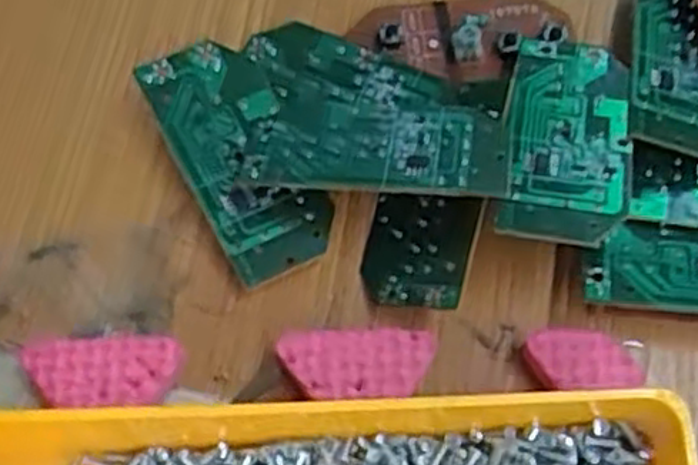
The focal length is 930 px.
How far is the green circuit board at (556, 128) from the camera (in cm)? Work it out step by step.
Edge pixels: (564, 42), (564, 209)
True span ~ 4.0 cm
Span in the image = 209 - 42 = 167 px
Depth = focal length * true span / span in the image = 930 * 4.0 / 167 = 22.3 cm
